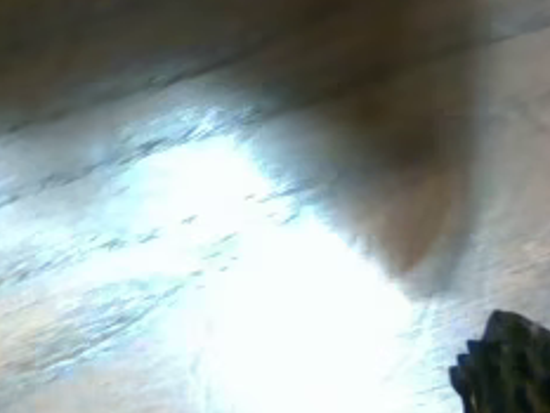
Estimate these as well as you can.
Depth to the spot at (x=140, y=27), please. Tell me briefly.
Maybe 7.0 centimeters.
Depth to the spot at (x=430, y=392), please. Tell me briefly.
Maybe 12.4 centimeters.
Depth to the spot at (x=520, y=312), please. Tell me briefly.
Maybe 11.6 centimeters.
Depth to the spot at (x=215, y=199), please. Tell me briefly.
Maybe 8.7 centimeters.
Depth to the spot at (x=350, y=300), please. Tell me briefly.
Maybe 10.5 centimeters.
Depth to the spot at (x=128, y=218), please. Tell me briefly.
Maybe 8.5 centimeters.
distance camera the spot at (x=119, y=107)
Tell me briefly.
Depth: 7.5 centimeters.
